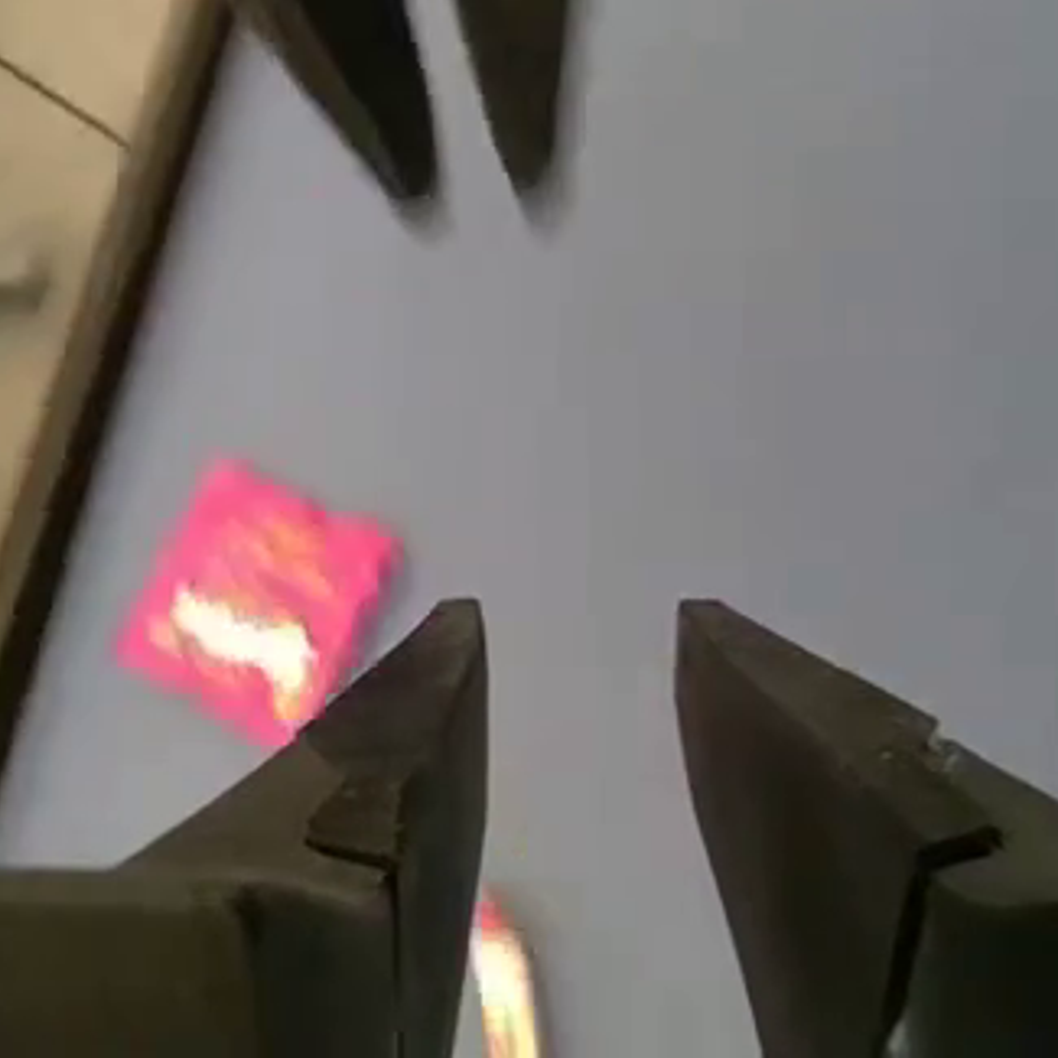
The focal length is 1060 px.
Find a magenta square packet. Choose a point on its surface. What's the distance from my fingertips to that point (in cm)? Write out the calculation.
Where the fingertips would meet: pixel (588, 666), depth ≈ 11.0 cm
Magenta square packet: pixel (255, 607), depth ≈ 33.1 cm
Forward = object depth - fingertip depth = 33.1 - 11.0 = 22.1 cm
Right of the fingertips ≈ -8.4 cm
Down from the fingertips ≈ 2.0 cm
Total distance = √(forward² + right² + down²) = √(22.1² + (-8.4)² + 2.0²) = 23.7 cm
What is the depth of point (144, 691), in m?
0.35
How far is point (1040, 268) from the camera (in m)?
0.26
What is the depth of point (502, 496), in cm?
30.8
